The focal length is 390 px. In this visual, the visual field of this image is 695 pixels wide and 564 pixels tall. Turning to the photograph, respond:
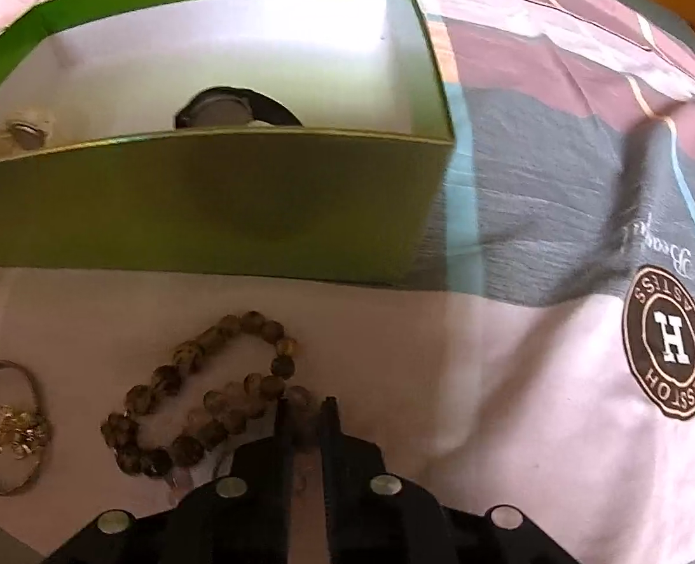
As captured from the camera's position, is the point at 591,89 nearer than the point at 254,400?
No

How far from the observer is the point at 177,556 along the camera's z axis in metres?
0.048

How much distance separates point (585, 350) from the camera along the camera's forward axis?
137mm

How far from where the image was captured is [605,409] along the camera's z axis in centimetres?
12.9

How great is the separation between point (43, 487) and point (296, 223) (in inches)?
5.44

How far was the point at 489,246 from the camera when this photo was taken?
0.160m

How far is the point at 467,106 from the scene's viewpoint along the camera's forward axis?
20.9 cm

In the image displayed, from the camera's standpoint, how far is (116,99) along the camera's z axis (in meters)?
0.204

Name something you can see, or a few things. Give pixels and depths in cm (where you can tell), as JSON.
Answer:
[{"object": "green box", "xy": [187, 202], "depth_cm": 10.8}, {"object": "round brown logo", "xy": [668, 342]}, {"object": "gold brooch", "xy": [19, 430], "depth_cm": 10.6}, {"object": "brown bead bracelet", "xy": [200, 393]}]

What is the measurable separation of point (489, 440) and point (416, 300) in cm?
5.9

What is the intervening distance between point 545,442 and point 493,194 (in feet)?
0.370

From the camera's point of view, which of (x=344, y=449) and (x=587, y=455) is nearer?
(x=344, y=449)

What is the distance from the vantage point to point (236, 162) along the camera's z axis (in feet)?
0.307

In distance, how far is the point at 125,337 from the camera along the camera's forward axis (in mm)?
132

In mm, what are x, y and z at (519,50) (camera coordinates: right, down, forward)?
(146, -192, 260)

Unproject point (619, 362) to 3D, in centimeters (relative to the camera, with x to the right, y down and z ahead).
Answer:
(12.1, 3.2, 14.0)

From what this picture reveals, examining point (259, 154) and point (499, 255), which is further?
point (499, 255)

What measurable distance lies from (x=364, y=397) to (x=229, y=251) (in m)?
0.068
